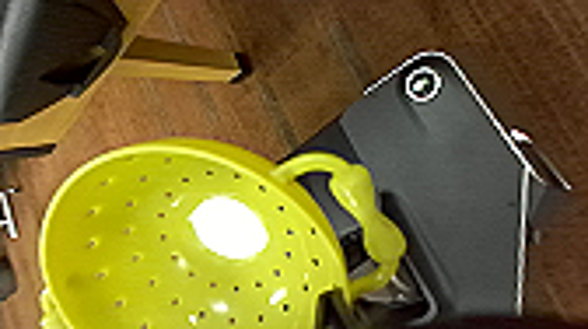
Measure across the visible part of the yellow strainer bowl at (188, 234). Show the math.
Real span ≈ 16.2 cm
Endpoints: (43, 234), (397, 234)
Span in pixels = 397 - 43 = 354 px
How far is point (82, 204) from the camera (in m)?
0.14
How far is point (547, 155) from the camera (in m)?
0.68
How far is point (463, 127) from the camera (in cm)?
50.4
